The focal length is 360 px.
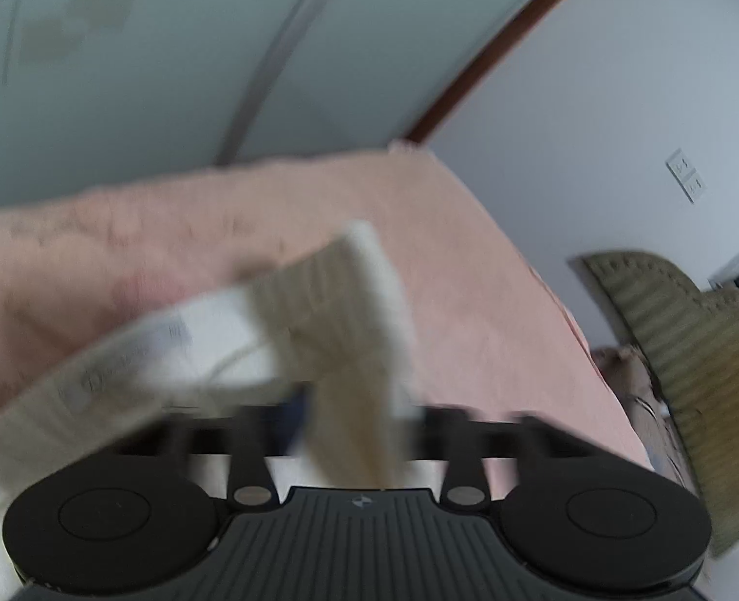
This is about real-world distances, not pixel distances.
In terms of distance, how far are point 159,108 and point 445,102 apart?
40.84 inches

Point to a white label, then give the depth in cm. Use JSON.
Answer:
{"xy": [170, 334], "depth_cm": 15.5}

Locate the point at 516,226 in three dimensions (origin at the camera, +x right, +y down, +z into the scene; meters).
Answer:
(0.544, -0.275, 1.265)

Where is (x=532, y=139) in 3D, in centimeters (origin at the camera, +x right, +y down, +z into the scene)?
(57.9, -57.2, 111.8)

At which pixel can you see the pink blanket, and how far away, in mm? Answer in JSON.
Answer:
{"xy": [487, 295], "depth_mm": 379}

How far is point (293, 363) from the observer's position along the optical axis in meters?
0.175

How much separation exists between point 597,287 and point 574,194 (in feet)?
1.125

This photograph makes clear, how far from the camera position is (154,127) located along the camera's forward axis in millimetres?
504

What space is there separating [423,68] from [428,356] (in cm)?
102.7

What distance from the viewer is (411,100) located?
1.088 metres

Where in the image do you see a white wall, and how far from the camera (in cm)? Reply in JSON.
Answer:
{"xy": [609, 125], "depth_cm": 94.8}

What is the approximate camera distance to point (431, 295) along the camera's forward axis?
0.311 metres

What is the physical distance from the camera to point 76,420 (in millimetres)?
111

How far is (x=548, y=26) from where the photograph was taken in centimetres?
91.0

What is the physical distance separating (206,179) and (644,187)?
131.8cm

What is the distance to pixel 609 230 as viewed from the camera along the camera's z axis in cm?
106.5

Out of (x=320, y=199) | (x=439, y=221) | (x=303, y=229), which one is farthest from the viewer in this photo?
(x=439, y=221)

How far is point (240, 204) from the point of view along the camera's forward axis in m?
0.221

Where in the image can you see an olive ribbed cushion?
(682, 368)

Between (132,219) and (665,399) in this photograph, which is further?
(665,399)

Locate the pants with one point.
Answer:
[346, 310]

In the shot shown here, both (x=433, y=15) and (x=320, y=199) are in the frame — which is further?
(x=433, y=15)
